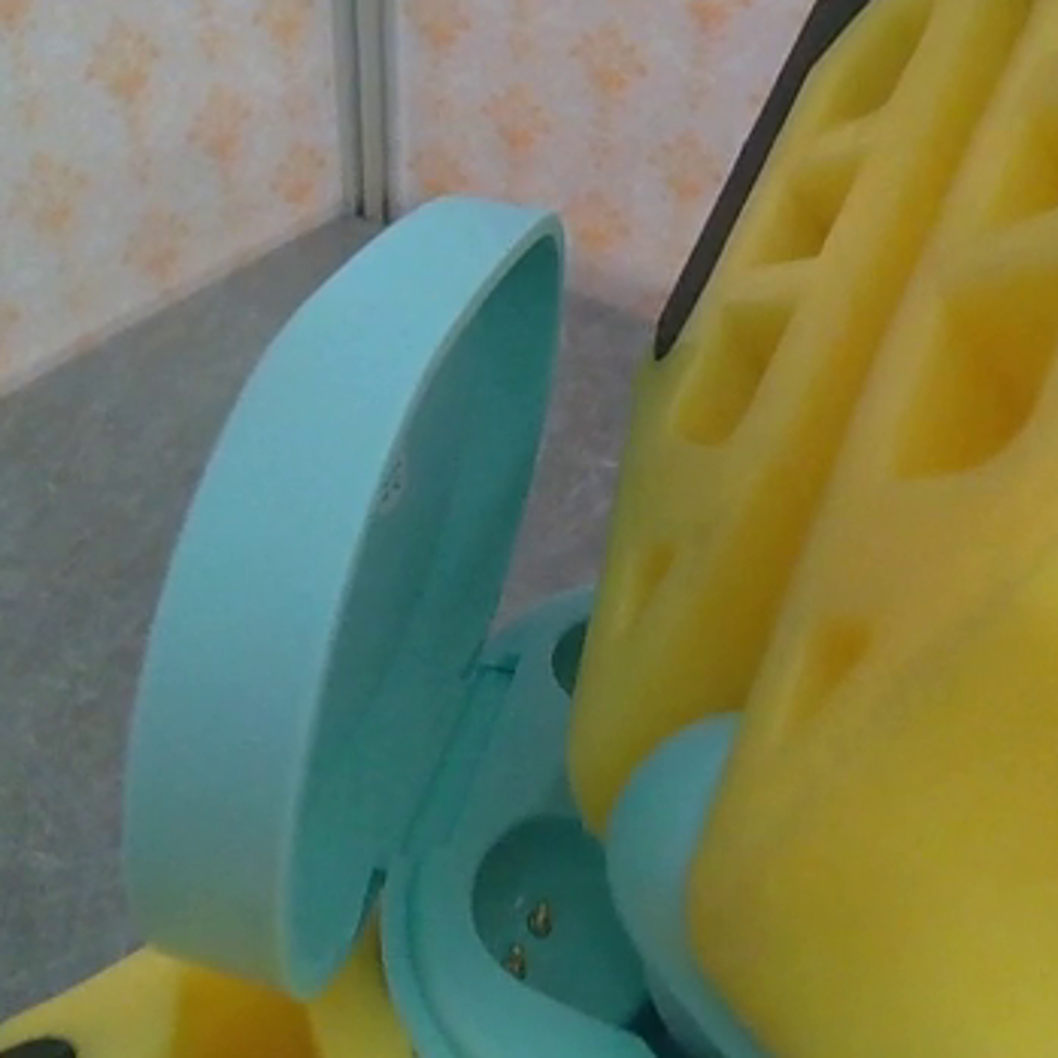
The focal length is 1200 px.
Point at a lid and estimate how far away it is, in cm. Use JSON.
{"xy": [347, 544], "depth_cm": 5.3}
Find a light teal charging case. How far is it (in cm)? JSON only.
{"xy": [286, 792], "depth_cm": 5.5}
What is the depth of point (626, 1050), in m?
0.06
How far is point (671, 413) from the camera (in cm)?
8.0
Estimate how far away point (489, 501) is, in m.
0.10
